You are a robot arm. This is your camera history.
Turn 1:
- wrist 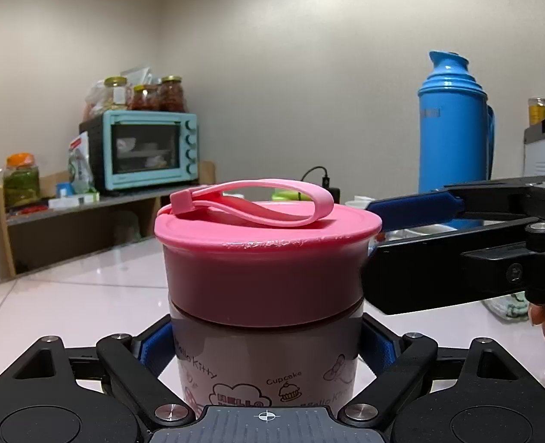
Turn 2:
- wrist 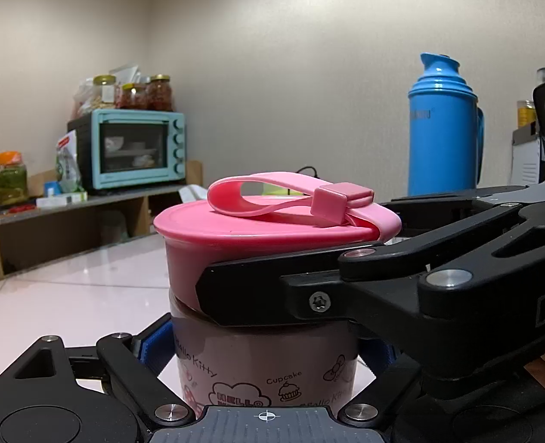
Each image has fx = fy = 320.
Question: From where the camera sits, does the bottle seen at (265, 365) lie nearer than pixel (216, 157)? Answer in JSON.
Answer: {"value": true}

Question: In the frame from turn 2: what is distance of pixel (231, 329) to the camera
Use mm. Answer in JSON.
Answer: {"value_mm": 96}

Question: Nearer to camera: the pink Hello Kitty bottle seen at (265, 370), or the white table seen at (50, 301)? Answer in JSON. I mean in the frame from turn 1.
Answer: {"value": "pink Hello Kitty bottle"}

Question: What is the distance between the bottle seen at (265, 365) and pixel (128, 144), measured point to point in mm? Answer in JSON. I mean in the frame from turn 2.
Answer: {"value_mm": 1216}

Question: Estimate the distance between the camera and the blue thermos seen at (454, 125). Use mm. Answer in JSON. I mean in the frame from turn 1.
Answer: {"value_mm": 413}

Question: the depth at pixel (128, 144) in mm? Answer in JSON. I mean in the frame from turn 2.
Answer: {"value_mm": 1128}

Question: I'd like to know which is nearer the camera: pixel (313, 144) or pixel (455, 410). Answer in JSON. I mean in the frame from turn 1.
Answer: {"value": "pixel (455, 410)"}

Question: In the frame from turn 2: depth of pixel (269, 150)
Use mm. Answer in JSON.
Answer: {"value_mm": 1155}

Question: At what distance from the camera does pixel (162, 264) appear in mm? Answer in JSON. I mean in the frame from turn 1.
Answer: {"value_mm": 491}

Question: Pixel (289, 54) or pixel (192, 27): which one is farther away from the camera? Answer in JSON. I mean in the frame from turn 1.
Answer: {"value": "pixel (192, 27)"}

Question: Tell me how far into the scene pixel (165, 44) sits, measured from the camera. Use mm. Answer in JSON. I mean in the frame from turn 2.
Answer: {"value_mm": 1313}

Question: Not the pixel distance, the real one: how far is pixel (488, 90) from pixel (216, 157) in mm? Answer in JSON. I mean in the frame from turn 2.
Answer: {"value_mm": 1026}

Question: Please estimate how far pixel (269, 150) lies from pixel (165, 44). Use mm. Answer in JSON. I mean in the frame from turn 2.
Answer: {"value_mm": 783}

